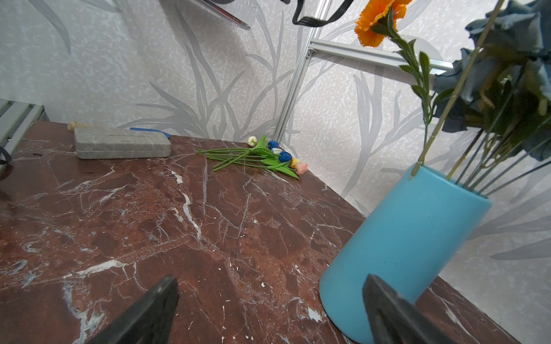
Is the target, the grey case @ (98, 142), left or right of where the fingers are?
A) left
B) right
A
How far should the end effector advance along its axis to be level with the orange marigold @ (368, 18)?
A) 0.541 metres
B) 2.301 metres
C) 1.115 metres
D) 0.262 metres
D
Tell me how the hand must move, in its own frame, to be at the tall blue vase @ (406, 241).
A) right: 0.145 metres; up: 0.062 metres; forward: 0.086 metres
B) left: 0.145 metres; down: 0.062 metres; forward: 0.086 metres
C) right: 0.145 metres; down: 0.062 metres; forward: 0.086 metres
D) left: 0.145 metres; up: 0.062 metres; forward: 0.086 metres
C
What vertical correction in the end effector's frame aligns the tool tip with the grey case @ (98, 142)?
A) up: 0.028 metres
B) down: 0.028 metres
B
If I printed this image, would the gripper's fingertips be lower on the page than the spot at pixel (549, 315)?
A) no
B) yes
A
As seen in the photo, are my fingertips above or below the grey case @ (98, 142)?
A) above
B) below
B
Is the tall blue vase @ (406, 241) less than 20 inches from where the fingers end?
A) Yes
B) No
A
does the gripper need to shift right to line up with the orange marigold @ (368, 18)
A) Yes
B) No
A
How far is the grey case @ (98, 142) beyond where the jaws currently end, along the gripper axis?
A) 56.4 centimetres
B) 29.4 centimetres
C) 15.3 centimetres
B
